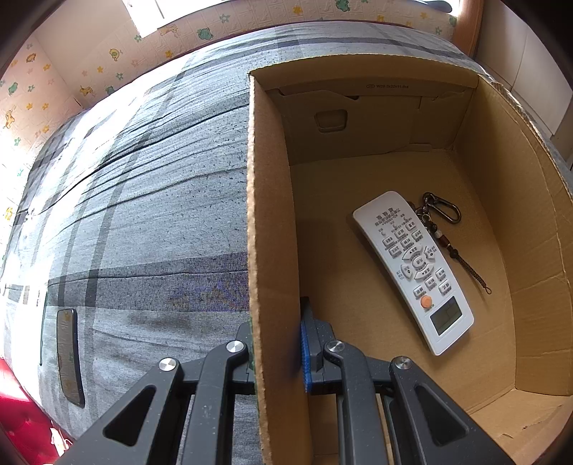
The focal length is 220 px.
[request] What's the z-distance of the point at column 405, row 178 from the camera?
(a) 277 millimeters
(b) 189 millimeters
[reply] b
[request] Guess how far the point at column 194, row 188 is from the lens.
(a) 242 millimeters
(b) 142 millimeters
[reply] a
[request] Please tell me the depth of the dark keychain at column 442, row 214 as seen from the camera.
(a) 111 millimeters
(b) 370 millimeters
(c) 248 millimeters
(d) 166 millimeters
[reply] d
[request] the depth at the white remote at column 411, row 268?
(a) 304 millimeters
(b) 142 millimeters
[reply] b
